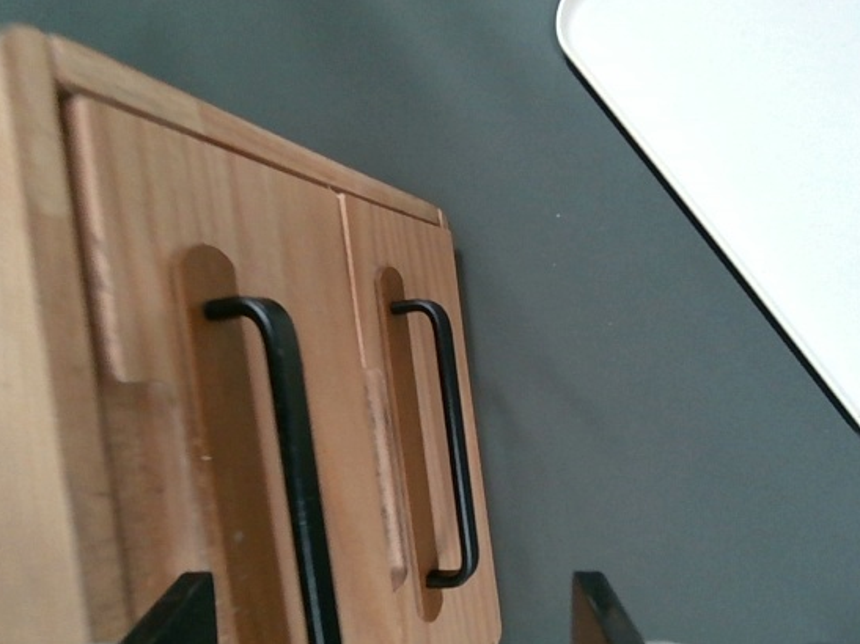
For the tool to point directly at the handle at 269,318, does it move up or down in the camera picture?
=> up
lateral offset of the handle at 269,318 from the gripper fingers? (Unit: centimetres)
=> left by 4.5 cm
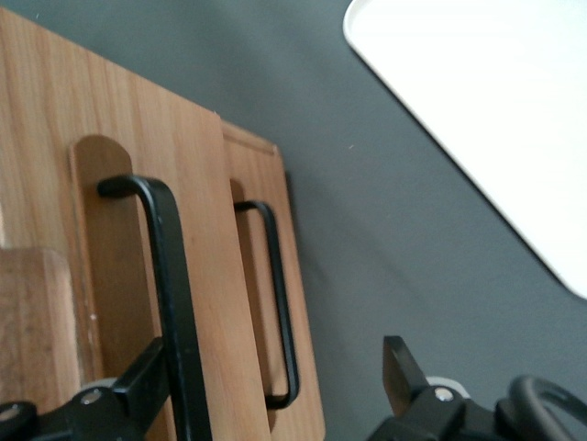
For the tool to point directly at the handle at 273,401, does it move up or down in the camera picture?
=> down
lateral offset of the handle at 273,401 from the gripper fingers? (Unit: centimetres)
=> left by 1.1 cm
